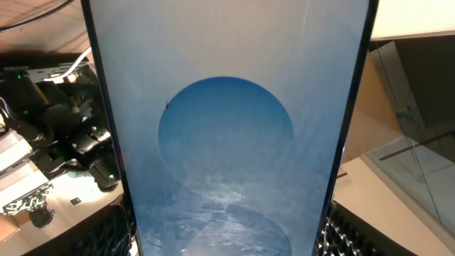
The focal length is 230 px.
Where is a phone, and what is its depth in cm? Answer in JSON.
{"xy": [229, 74], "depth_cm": 7.1}
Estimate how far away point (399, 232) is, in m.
2.415
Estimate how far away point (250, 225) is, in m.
0.092
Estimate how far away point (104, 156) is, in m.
0.426
